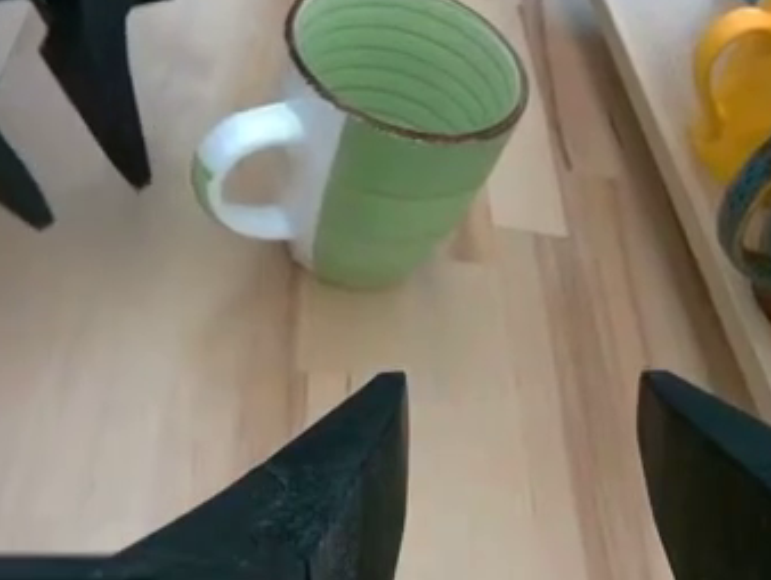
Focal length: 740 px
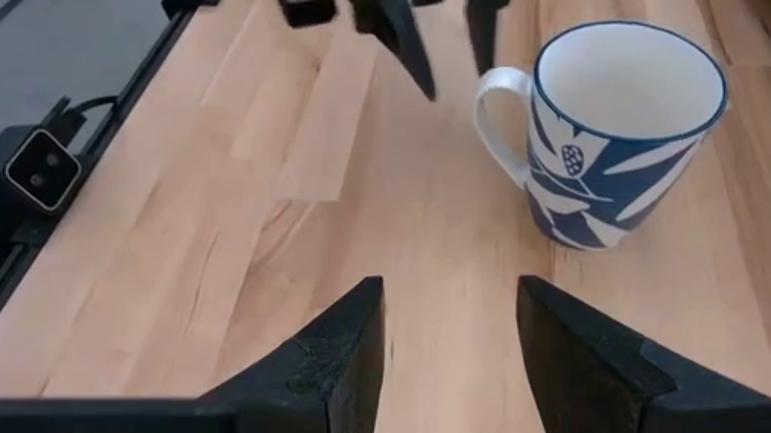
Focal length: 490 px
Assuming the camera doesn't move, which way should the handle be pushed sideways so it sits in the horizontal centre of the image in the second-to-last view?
Right.
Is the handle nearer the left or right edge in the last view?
Right.
